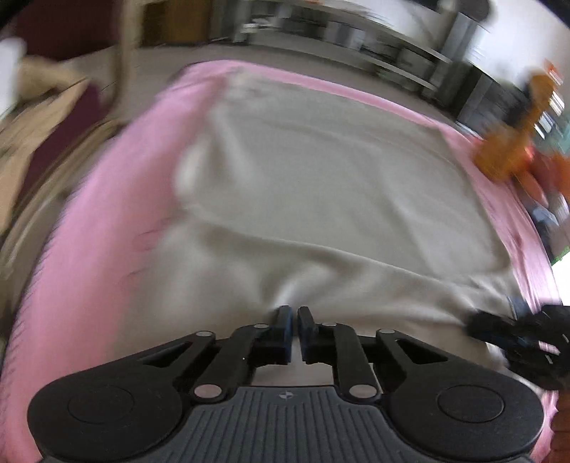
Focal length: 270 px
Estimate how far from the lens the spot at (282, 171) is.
23.8 centimeters.
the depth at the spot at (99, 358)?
11.9 centimeters.
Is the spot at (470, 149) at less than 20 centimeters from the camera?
No.
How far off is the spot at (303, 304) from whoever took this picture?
16.6 centimeters.
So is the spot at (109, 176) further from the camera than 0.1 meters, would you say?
Yes.
